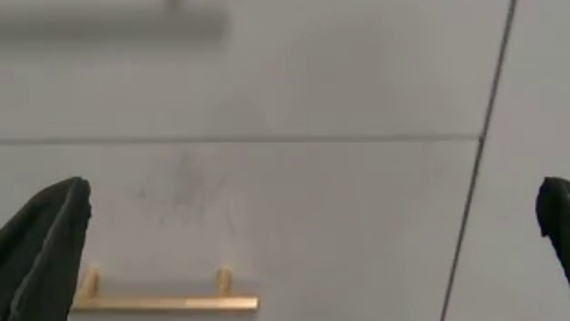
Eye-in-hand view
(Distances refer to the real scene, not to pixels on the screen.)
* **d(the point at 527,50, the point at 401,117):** 7.9 cm
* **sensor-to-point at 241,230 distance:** 42.4 cm
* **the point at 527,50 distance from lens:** 34.1 cm
